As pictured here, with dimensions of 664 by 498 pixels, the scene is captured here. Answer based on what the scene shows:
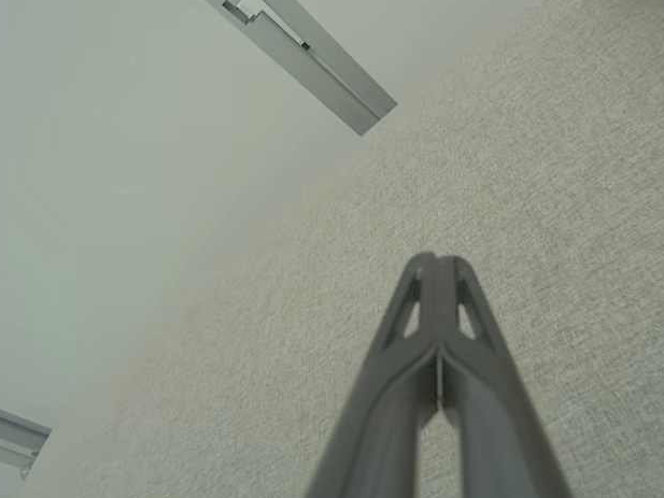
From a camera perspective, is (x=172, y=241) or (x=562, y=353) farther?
(x=172, y=241)

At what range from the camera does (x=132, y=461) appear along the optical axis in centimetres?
41.2

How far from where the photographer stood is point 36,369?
3.597 feet

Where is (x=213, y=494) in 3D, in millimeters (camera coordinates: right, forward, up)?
(-62, 300, -130)

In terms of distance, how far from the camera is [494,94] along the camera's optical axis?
0.304m

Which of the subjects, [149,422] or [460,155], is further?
[149,422]

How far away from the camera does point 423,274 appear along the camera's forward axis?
0.094 metres

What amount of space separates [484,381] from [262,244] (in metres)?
0.401

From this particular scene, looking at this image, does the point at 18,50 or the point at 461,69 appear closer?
the point at 461,69

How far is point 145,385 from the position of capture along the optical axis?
0.488m

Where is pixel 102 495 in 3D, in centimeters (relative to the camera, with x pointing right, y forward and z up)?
(-16.7, 42.5, -18.1)

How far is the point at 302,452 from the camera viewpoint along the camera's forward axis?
0.258 metres

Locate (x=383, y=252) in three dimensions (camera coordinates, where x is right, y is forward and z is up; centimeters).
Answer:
(2.9, 29.6, -0.2)

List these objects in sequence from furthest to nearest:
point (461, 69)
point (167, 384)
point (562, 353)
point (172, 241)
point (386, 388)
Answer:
1. point (172, 241)
2. point (167, 384)
3. point (461, 69)
4. point (562, 353)
5. point (386, 388)

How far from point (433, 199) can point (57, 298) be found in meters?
0.877

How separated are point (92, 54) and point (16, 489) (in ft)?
3.026

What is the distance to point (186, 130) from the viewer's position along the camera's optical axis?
0.788m

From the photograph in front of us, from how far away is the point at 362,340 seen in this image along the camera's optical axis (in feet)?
0.870

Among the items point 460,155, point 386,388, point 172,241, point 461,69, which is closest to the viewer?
point 386,388

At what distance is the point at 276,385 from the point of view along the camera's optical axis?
0.308 meters

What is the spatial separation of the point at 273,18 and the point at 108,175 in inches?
13.64

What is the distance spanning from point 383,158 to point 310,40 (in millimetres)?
396

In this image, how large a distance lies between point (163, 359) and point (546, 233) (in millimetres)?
381
